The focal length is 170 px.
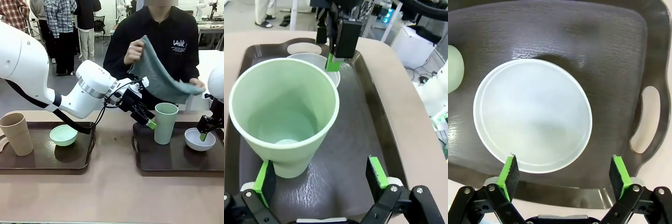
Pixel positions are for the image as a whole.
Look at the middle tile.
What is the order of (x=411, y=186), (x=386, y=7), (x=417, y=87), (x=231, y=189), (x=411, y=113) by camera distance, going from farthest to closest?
(x=386, y=7), (x=417, y=87), (x=411, y=113), (x=411, y=186), (x=231, y=189)

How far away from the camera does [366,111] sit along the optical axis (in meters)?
0.348

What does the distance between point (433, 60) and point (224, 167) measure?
3.278m

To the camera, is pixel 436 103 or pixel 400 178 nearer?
pixel 400 178

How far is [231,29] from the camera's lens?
71.11 inches

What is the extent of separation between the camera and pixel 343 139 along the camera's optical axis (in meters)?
0.300

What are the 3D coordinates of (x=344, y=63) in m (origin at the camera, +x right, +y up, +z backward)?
(0.022, 0.123, -0.420)

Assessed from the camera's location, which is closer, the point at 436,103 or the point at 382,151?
the point at 382,151

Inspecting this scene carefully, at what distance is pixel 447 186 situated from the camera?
0.971 ft

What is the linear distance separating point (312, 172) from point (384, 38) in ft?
7.389

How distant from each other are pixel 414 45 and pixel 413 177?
1.954m

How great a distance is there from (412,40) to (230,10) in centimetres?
283.5

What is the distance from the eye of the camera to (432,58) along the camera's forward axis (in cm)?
266.8

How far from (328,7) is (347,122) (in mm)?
206

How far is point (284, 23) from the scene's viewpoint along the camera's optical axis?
79.71 inches

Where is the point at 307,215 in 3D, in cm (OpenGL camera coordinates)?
(-4.2, -15.2, -21.4)

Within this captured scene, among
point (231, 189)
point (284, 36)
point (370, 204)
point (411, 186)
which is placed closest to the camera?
point (231, 189)

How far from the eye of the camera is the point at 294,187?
231 millimetres

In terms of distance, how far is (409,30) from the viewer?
1.770 metres

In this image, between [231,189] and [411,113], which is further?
[411,113]

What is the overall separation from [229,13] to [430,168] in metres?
3.111

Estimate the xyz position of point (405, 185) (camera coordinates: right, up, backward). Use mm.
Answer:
(118, -124, -252)

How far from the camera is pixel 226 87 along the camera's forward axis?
0.992ft
